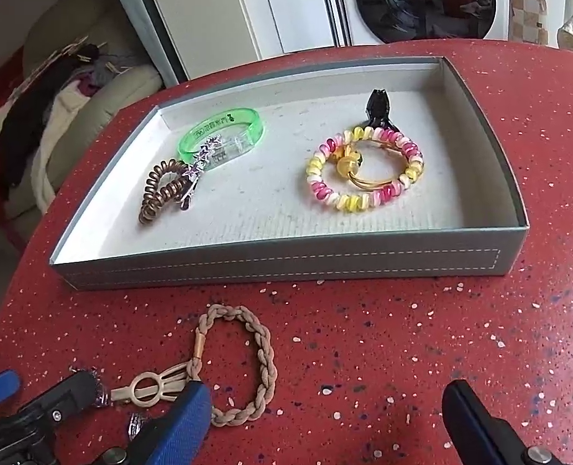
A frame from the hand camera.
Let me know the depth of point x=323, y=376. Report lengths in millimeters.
Somewhere near 137 millimeters.

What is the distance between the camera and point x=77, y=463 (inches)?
The camera is 5.3 inches from point x=77, y=463.

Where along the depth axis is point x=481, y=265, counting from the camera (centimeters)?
It's about 13.8 centimeters away.

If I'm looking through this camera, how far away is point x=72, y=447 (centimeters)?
The depth is 14.3 centimeters.

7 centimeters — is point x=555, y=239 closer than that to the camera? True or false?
false

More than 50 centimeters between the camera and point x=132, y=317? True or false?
false

